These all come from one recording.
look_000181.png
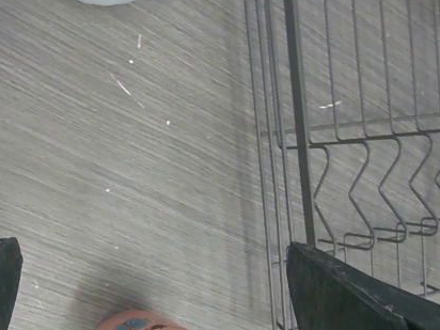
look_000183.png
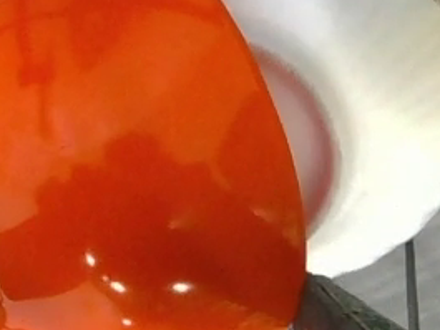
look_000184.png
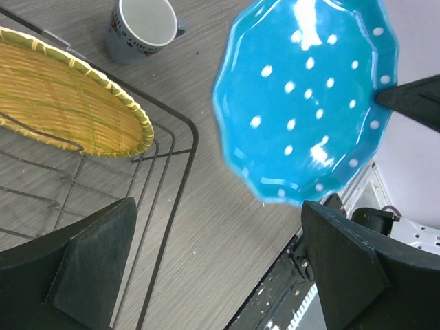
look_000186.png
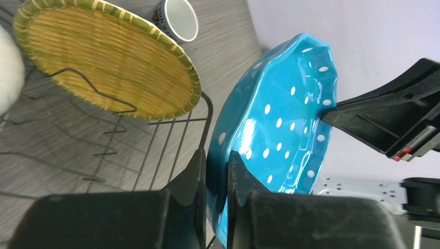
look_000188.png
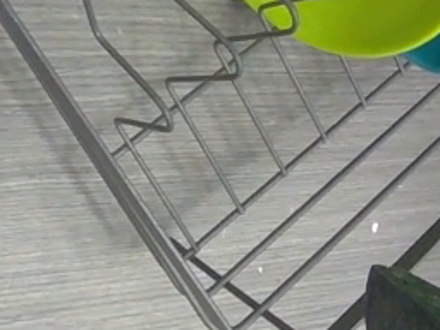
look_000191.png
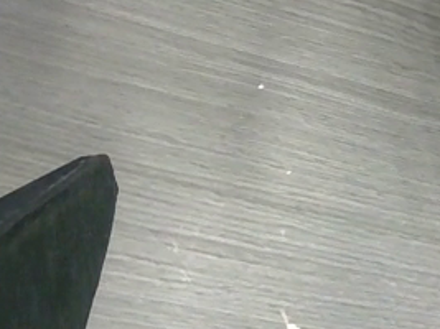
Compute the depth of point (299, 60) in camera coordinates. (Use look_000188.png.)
Approximately 15.7 inches.
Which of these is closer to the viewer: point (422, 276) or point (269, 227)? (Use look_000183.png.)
Point (269, 227) is closest.
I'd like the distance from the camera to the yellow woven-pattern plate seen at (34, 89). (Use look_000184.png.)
Approximately 9.7 inches.
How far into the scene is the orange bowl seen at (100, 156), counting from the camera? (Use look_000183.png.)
I'd estimate 4.6 inches.
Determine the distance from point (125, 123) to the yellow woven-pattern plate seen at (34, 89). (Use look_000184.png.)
About 3.0 inches.
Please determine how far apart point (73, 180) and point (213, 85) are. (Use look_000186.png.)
Around 13.4 inches, point to point.
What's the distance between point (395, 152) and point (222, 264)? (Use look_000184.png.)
approx 22.1 inches
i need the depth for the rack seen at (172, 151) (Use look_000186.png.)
It's about 16.2 inches away.
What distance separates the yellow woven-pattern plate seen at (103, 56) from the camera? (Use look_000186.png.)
It's about 9.0 inches away.
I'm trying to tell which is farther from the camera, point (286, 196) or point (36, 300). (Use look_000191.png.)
Point (286, 196) is farther.
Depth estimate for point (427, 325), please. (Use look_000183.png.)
It's roughly 10.4 inches from the lens.
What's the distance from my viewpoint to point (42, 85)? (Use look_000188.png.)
12.9 inches.
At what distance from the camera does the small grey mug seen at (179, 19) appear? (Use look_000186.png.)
14.3 inches, roughly.
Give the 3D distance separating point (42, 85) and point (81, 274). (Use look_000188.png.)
Around 3.6 inches, point to point.
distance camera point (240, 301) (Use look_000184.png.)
It's 18.8 inches away.
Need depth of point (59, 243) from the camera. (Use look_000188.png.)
Somewhere near 13.3 inches.
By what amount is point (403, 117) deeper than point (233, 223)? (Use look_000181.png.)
3.3 inches.
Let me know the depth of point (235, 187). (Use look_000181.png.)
Depth: 15.7 inches.
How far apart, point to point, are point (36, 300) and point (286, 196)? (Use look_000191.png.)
Roughly 9.9 inches.
